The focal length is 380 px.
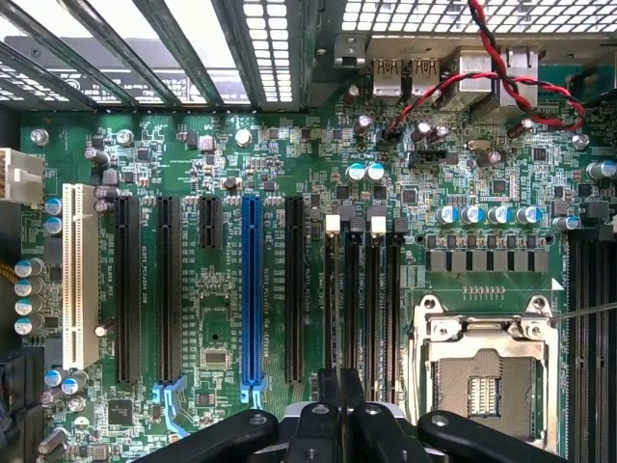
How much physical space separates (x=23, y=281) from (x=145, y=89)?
0.353ft

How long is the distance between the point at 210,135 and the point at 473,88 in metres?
0.12

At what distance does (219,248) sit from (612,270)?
196 millimetres

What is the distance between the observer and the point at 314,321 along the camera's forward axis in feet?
0.62

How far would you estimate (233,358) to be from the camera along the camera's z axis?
0.619 feet

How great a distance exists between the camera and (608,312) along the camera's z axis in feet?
0.62

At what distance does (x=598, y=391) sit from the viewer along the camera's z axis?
189mm

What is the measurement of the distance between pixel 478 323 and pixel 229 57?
0.16 meters

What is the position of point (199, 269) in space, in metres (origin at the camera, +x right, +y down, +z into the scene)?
(-0.054, 0.017, 0.188)

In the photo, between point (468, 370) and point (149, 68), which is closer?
point (149, 68)

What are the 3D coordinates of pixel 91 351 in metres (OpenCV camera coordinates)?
(-0.103, 0.055, 0.178)

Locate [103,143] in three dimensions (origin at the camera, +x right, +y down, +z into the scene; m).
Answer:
(-0.101, -0.046, 0.187)

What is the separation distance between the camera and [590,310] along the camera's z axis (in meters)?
0.16

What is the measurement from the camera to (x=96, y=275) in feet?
0.60

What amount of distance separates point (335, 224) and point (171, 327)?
0.09 m

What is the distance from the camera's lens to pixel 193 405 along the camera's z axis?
18.8cm

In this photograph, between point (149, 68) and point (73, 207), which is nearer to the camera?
point (149, 68)

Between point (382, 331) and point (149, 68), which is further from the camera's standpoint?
point (382, 331)

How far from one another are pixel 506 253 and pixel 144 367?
18.8 cm

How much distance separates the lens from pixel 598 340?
0.19 meters

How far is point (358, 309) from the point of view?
0.19 m
